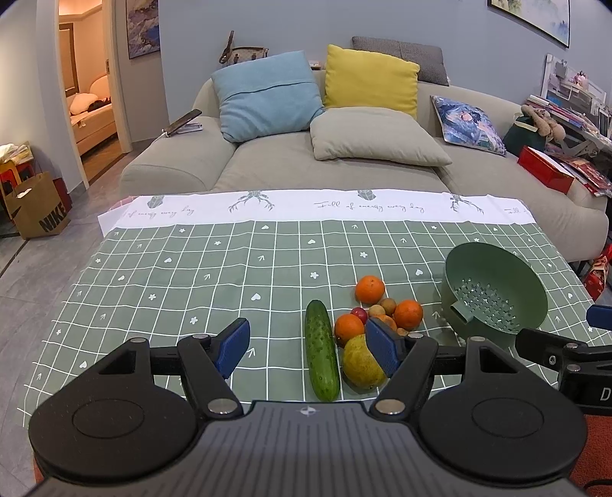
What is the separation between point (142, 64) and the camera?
186.8 cm

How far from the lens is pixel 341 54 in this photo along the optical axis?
1.044 metres

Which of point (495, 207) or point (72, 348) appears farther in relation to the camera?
point (495, 207)

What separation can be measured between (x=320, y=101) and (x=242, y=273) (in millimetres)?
913

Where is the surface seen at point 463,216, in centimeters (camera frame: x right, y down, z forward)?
(40.0, -10.3, 65.4)

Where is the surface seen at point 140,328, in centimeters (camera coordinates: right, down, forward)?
(-26.9, 11.6, 38.9)

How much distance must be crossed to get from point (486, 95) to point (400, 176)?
1.090 metres

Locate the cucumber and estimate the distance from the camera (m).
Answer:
(322,350), 0.342 m

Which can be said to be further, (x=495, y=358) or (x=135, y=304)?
(x=135, y=304)

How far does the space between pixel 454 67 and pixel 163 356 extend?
180.2 cm

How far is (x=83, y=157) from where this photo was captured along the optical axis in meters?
2.503

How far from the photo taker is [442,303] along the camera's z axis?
398 millimetres

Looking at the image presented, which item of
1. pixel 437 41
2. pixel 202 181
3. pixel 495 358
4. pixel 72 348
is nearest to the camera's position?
pixel 495 358

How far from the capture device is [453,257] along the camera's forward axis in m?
0.423

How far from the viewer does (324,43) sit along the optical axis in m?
1.171

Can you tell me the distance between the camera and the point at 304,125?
108.2 cm

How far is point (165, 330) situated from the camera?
0.392m

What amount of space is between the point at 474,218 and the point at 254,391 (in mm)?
651
